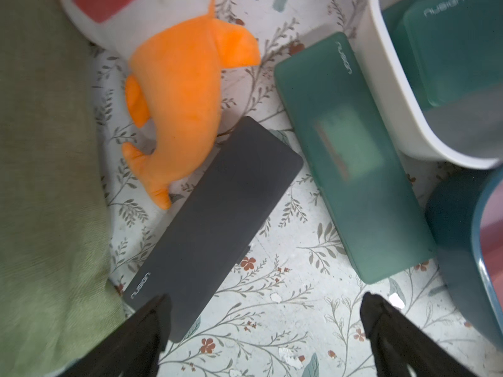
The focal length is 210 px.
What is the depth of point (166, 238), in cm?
19.1
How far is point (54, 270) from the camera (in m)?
0.150
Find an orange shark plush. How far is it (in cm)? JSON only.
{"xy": [177, 46], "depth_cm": 14.3}
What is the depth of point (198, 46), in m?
0.152
